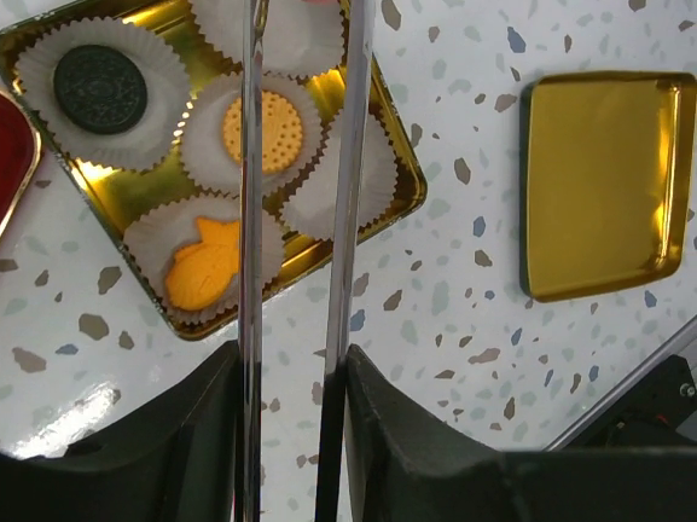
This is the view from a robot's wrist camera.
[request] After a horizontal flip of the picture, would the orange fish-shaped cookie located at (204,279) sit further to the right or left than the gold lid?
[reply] Right
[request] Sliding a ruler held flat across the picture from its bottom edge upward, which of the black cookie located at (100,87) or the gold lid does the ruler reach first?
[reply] The gold lid
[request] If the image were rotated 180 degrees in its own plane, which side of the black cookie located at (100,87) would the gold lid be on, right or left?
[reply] Left
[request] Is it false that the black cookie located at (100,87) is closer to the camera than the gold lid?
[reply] No
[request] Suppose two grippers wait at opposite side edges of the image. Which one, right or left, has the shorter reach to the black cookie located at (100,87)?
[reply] Left
